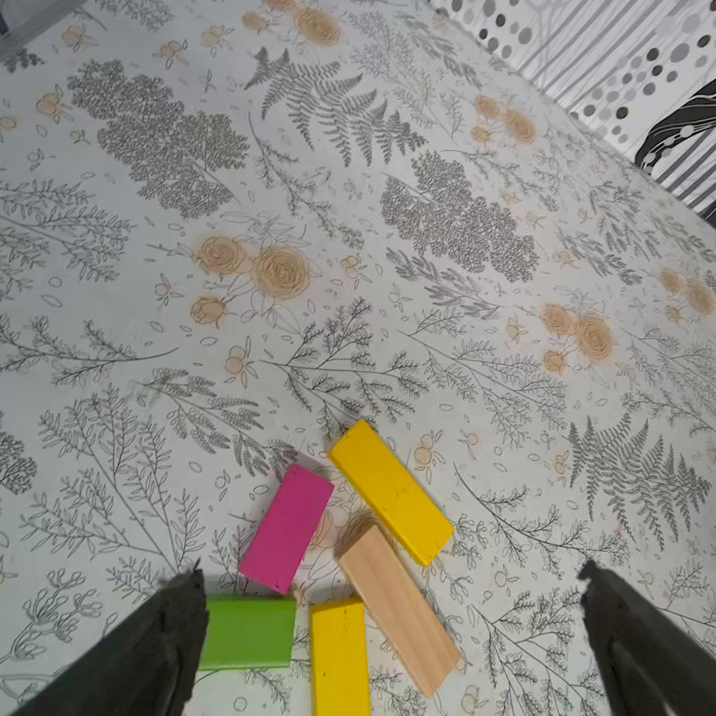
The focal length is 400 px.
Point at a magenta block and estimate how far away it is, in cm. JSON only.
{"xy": [287, 527], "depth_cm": 23.2}
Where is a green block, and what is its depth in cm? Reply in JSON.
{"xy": [247, 633], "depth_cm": 21.1}
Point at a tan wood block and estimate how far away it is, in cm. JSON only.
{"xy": [397, 611], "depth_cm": 23.9}
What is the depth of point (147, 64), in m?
0.301
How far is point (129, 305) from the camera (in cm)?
24.9
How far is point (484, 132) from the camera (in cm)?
40.3
